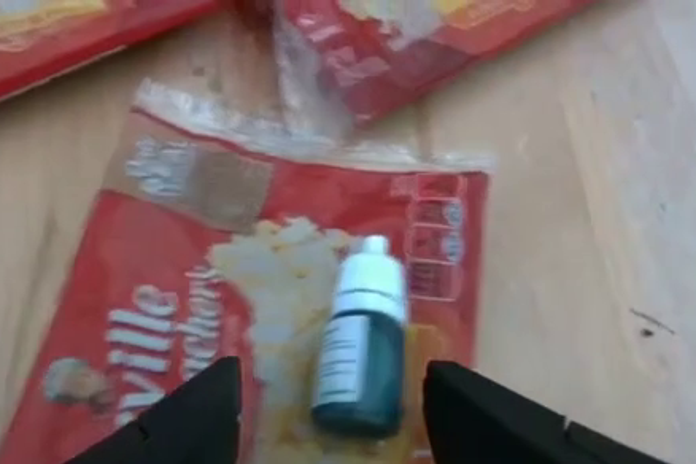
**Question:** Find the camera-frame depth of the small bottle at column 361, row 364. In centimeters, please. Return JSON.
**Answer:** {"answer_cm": 10.1}

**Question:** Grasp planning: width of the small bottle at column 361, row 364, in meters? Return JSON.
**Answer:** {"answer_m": 0.016}

